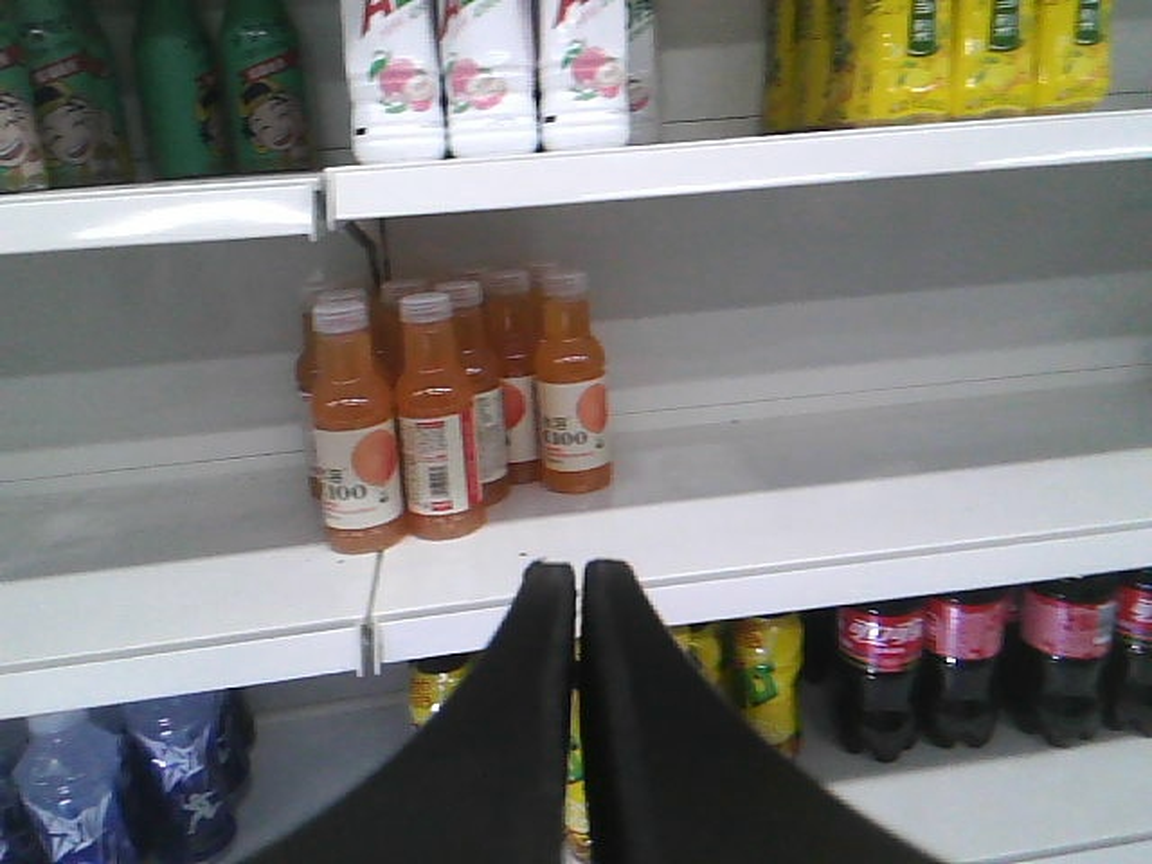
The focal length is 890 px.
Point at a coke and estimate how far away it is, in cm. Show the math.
Location: (877, 634)
Edges: (840, 679), (913, 680)
Span in pixels = √((913 - 840)² + (680 - 679)²) = 73 px
True span ≈ 6.6 cm
Distance = focal length × true span / span in pixels = 890 × 6.6 / 73 = 80.5 cm
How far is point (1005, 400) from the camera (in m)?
0.978
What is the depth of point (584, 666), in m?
0.102
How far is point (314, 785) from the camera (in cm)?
89.1
